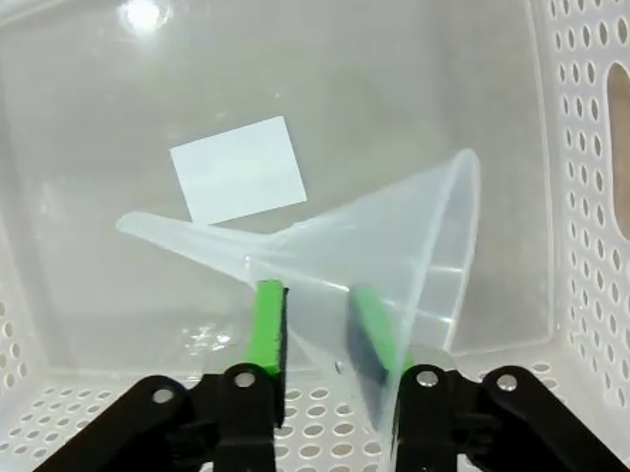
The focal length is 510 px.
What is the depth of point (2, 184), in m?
0.231
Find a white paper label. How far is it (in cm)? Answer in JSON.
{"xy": [237, 167], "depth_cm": 21.2}
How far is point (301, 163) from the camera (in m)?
0.208
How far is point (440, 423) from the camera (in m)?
0.089
